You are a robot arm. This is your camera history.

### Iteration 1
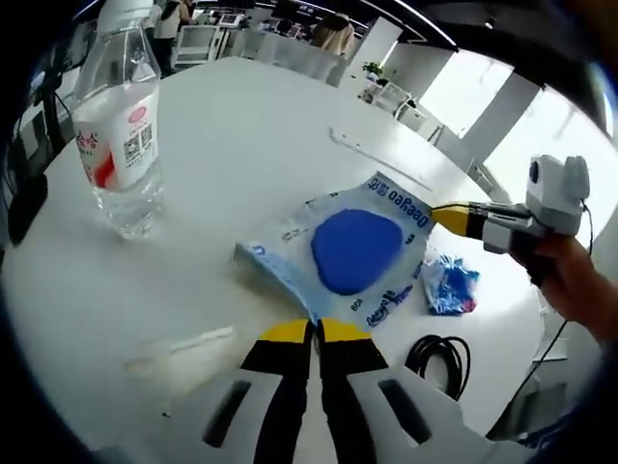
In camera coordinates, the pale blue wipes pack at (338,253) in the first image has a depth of 18 centimeters.

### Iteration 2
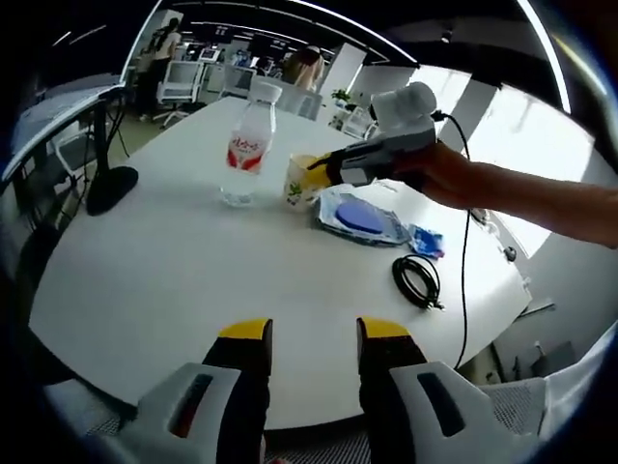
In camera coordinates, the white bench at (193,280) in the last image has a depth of 18 centimeters.
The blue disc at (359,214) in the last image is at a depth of 39 centimeters.
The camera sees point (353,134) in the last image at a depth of 313 centimeters.
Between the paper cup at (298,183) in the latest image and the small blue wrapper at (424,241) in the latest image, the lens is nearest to the paper cup.
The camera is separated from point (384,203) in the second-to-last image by 21 centimeters.
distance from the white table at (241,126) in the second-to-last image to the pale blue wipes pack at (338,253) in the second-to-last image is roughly 24 centimeters
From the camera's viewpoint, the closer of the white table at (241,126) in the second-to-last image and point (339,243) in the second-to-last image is point (339,243) in the second-to-last image.
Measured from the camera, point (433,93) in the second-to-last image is 289 centimeters away.
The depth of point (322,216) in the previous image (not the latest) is 20 centimeters.
